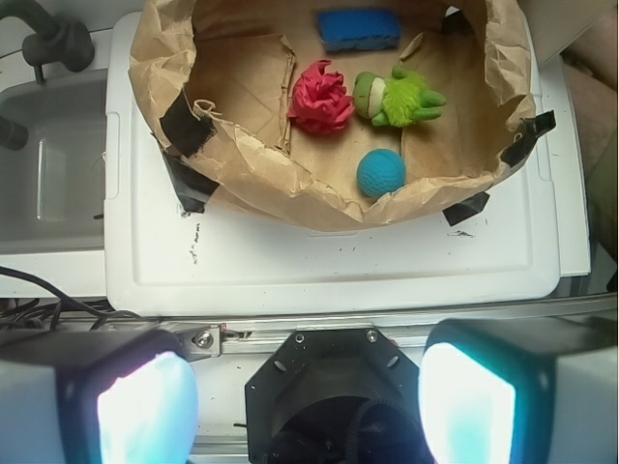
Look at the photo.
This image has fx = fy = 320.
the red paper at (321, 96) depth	24 centimeters
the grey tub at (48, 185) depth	37 centimeters
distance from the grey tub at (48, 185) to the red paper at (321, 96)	34 centimeters
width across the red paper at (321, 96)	5 centimeters
